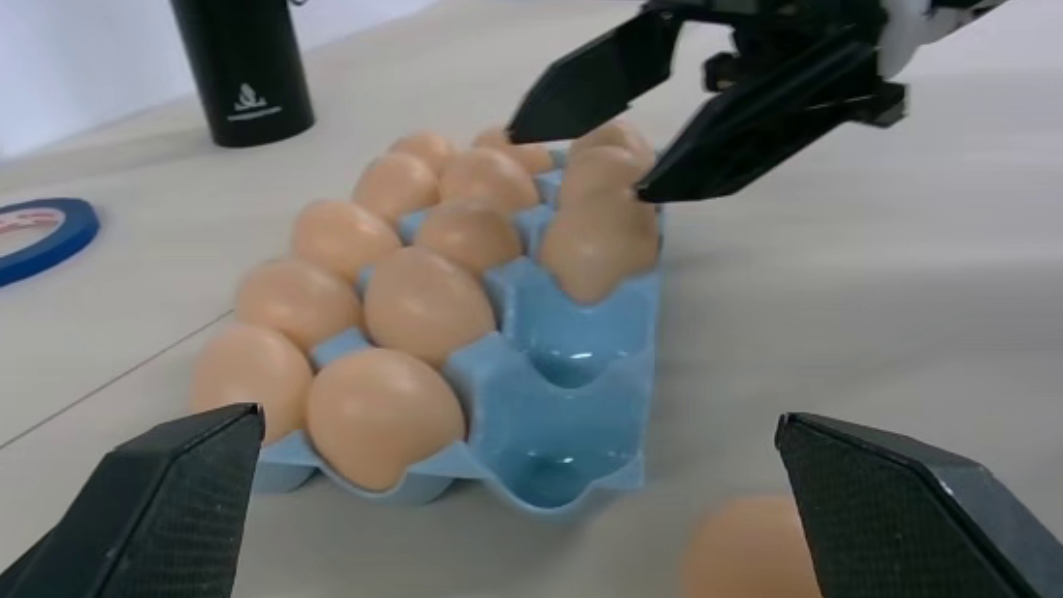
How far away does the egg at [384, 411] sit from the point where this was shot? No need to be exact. 0.20 meters
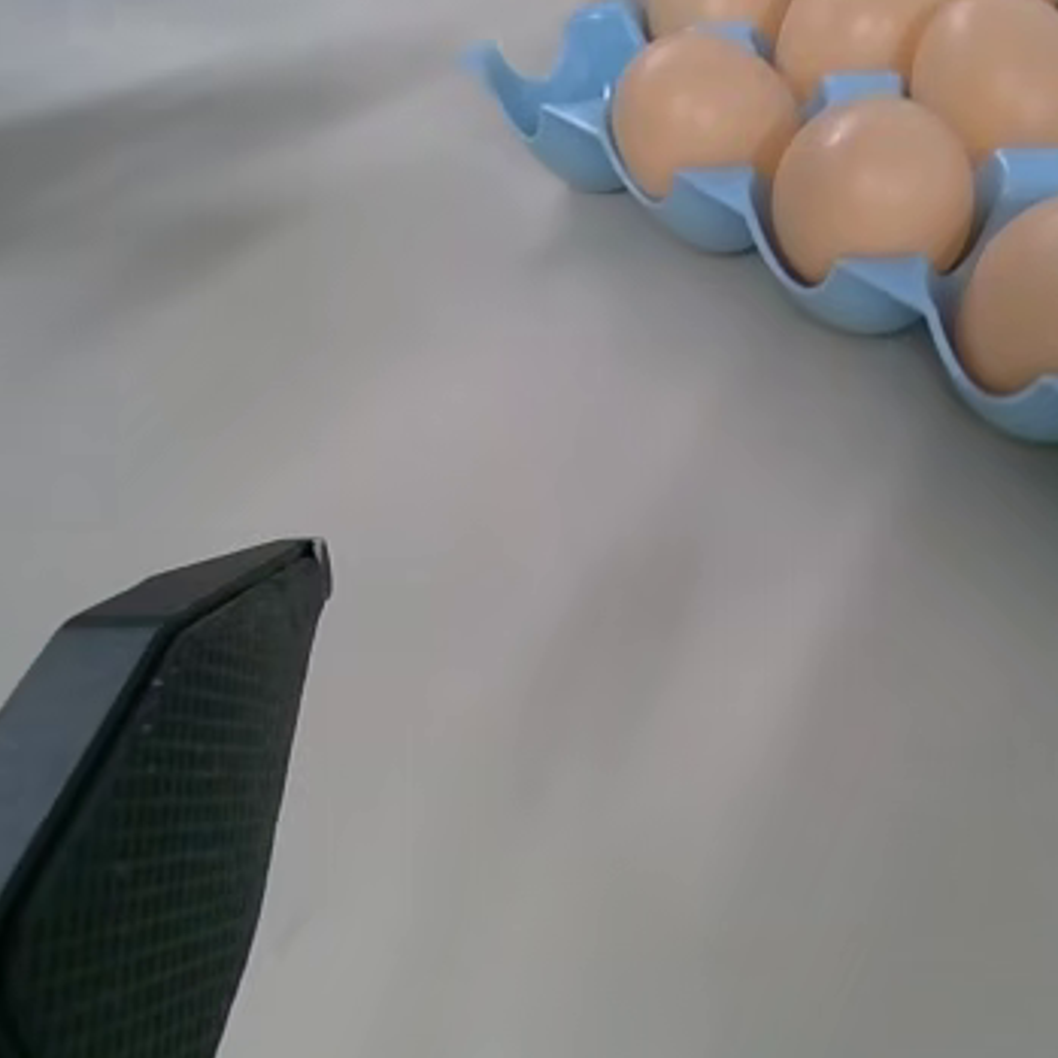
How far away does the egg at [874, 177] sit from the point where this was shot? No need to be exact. 0.23 meters
